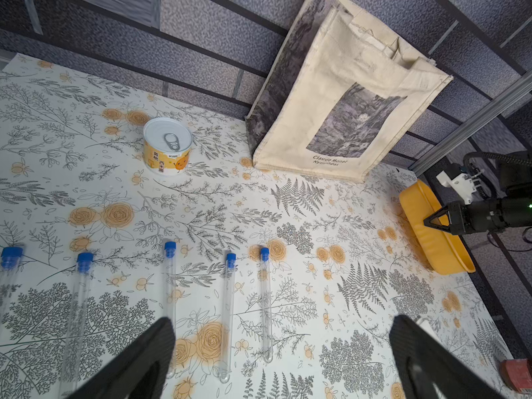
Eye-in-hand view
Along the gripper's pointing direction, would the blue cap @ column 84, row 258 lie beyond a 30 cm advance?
No
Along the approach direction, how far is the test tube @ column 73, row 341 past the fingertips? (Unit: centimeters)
The test tube @ column 73, row 341 lies ahead of the gripper tips, along the gripper axis, by 9.3 cm.
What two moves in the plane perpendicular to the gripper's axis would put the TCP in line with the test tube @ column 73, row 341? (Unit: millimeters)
The sideways and vertical offset from the gripper's axis to the test tube @ column 73, row 341 is 230 mm to the left and 159 mm down.
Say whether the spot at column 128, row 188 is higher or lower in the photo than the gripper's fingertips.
In the photo, the spot at column 128, row 188 appears higher than the gripper's fingertips.
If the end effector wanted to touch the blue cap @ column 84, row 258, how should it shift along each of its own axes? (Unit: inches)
The TCP reaches the blue cap @ column 84, row 258 after a tool-frame translation of 9.7 in to the left, 4.1 in down and 6.2 in forward.
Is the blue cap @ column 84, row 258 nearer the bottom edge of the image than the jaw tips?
No.
